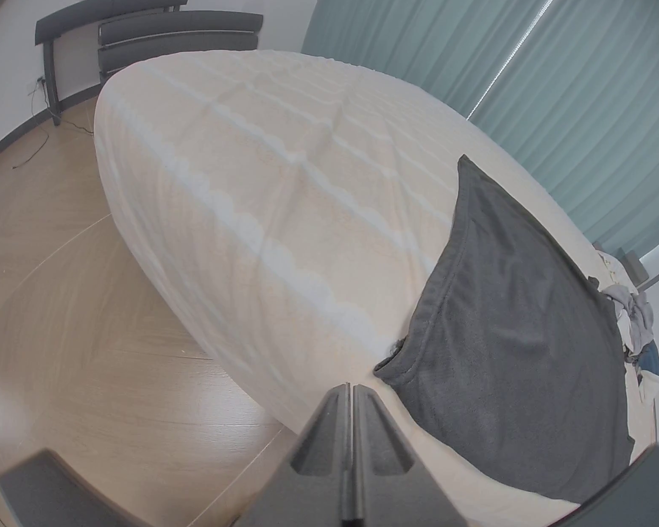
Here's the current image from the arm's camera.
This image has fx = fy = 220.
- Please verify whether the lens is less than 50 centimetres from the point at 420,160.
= yes
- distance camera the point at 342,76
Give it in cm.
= 44.1
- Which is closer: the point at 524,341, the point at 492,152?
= point at 524,341
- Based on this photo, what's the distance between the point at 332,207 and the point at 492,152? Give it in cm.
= 79.3
